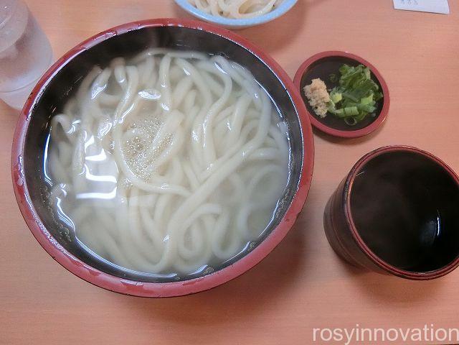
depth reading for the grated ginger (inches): 17
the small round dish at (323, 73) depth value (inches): 18
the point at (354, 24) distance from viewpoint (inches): 20
